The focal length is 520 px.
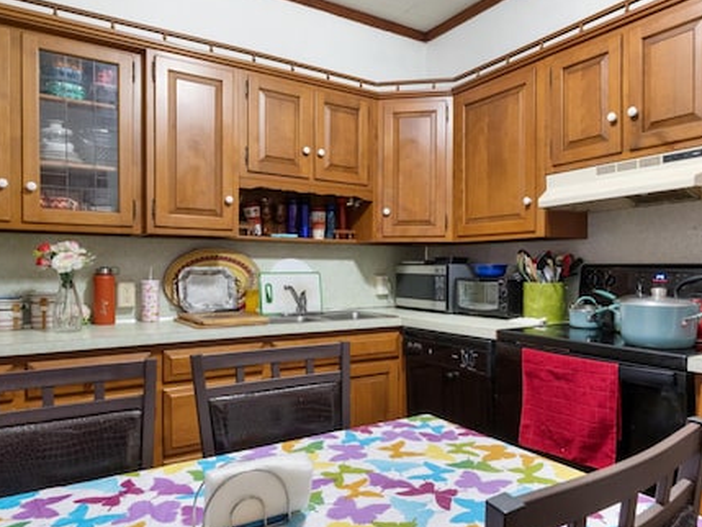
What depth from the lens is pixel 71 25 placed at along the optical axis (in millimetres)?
2299

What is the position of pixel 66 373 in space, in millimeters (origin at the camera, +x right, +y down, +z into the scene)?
(-631, 246, 1209)

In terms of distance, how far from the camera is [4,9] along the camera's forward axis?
7.16 feet

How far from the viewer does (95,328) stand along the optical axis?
8.11ft

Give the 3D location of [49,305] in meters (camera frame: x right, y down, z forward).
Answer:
(-1.36, 0.19, 2.47)

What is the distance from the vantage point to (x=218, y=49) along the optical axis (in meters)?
2.92

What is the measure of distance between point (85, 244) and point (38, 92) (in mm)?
731

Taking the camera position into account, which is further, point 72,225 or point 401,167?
point 401,167

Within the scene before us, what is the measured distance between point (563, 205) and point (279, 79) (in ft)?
5.22

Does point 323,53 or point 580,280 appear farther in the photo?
point 323,53

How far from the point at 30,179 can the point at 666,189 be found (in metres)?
2.54

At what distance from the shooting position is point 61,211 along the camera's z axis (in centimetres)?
234

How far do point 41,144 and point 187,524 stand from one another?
2.06 m

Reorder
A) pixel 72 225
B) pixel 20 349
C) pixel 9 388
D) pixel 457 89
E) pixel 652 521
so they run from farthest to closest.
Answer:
pixel 457 89, pixel 72 225, pixel 20 349, pixel 9 388, pixel 652 521

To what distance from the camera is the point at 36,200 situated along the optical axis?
7.52 feet

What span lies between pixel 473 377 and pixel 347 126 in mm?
1553

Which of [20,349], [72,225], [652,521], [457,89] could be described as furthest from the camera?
[457,89]

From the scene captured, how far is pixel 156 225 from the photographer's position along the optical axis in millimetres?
2491

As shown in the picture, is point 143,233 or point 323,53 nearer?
point 143,233

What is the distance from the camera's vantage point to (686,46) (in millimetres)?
1875

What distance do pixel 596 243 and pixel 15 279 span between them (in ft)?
9.14

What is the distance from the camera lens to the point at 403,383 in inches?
111

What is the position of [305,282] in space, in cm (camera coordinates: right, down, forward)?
(-27, 11, 319)
